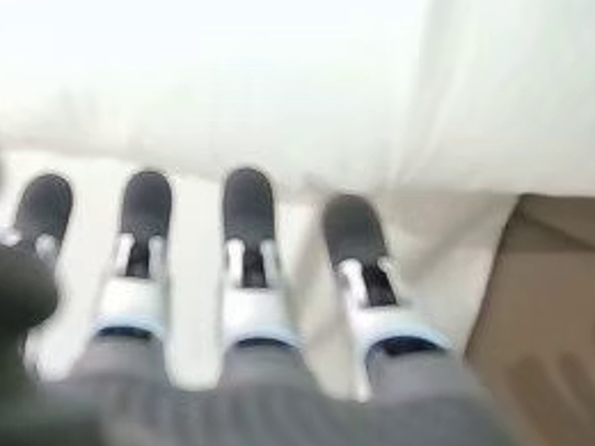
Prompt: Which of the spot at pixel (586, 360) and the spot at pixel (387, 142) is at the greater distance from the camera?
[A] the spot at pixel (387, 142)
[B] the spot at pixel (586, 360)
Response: B

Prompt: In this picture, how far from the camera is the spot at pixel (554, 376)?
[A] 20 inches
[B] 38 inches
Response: A

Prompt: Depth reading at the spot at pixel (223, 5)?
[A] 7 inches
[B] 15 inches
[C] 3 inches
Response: B

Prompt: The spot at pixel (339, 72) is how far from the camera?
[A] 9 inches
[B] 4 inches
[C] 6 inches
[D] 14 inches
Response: D

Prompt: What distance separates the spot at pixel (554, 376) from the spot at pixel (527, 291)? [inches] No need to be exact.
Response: 2 inches.

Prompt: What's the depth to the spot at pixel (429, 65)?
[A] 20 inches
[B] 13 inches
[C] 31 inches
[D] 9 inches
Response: B

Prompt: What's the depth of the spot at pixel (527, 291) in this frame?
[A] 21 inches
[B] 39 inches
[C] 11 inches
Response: A

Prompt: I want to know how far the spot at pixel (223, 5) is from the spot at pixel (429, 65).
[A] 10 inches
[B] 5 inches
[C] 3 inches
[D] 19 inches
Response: B

